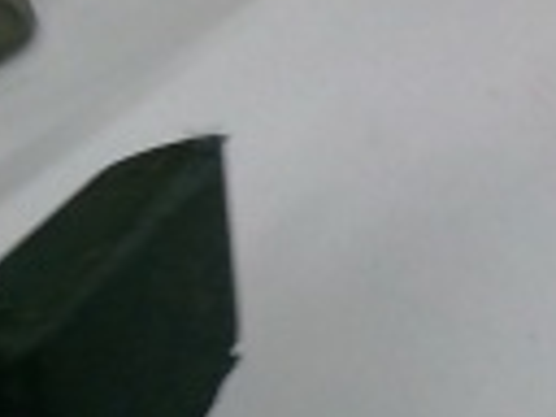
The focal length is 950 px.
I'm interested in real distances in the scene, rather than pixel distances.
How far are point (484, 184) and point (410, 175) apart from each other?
1.5 cm

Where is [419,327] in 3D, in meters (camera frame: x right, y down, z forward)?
(0.025, 0.021, 0.169)

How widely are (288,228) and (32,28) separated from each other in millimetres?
80

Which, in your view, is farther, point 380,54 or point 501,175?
point 380,54

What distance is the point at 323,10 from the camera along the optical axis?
0.225 metres

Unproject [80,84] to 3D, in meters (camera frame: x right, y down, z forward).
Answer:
(-0.040, -0.027, 0.216)

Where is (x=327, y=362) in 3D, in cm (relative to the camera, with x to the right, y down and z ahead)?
(0.9, 2.6, 16.7)

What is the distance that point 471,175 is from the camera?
189 millimetres

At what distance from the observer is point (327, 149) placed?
0.198 meters

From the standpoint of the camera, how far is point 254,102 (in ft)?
0.683

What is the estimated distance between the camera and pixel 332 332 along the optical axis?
0.171 metres

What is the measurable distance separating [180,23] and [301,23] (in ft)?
0.090

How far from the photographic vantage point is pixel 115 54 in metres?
0.222

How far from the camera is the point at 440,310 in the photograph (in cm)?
17.1

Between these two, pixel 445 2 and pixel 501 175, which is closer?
pixel 501 175

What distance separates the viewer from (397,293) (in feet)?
0.571

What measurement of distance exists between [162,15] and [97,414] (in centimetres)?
16.6

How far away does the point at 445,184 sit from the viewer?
188 millimetres

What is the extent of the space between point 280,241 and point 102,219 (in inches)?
4.09
